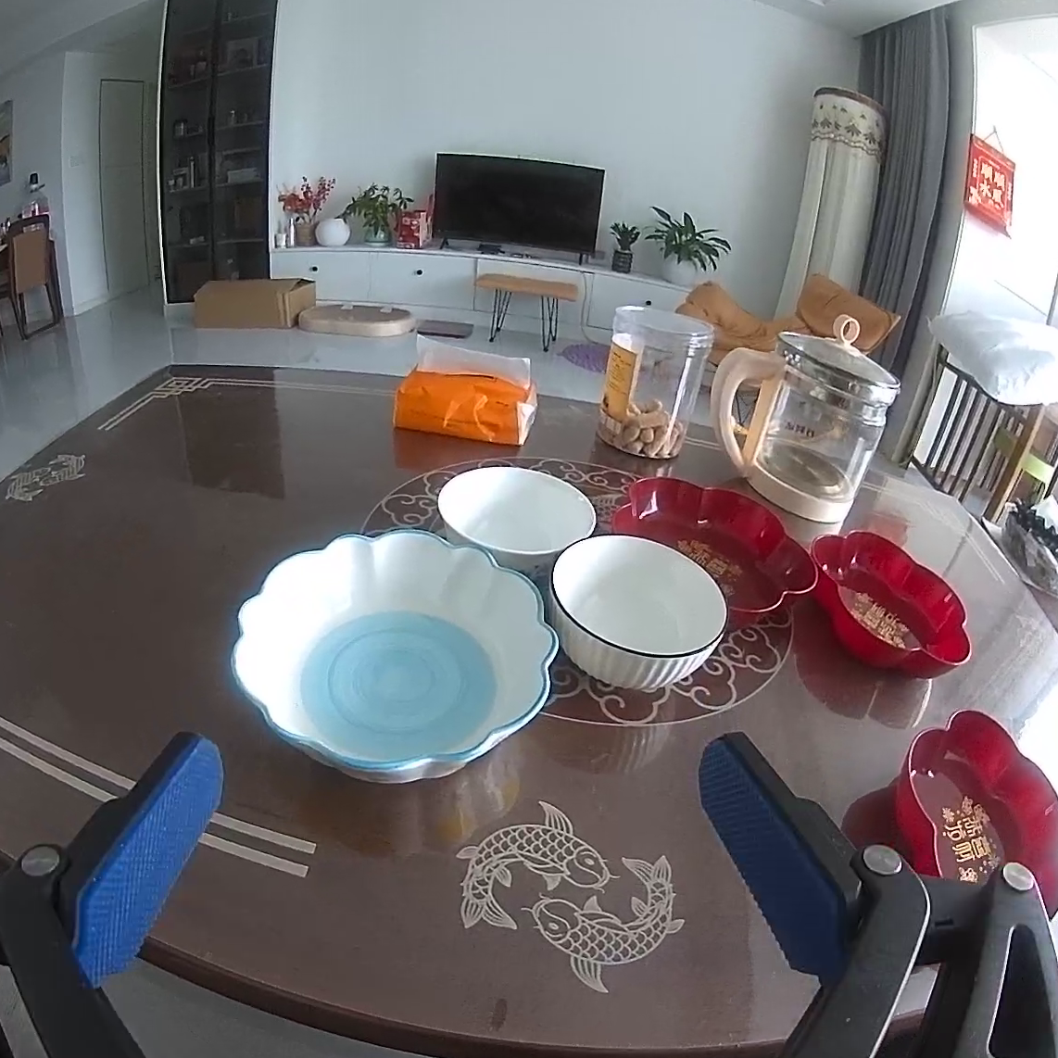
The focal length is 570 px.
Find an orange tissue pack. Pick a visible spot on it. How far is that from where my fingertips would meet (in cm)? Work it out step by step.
Where the fingertips would meet: pixel (456, 721), depth ≈ 13.1 cm
Orange tissue pack: pixel (461, 394), depth ≈ 59.1 cm
Ahead = object depth - fingertip depth = 59.1 - 13.1 = 46.0 cm
Right of the fingertips ≈ 0.5 cm
Down from the fingertips ≈ -22.7 cm
Straight-line distance = sqrt(ahead^2 + right^2 + down^2) = sqrt(46.0^2 + 0.5^2 + (-22.7)^2) = 51.3 cm
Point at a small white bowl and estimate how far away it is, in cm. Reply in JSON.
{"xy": [636, 610], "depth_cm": 36.5}
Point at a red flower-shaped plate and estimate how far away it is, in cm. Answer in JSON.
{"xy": [724, 532], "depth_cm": 48.7}
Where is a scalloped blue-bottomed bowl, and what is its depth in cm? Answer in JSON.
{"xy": [395, 657], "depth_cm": 34.8}
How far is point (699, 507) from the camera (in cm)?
49.1
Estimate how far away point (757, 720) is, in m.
0.333
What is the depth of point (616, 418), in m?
0.601
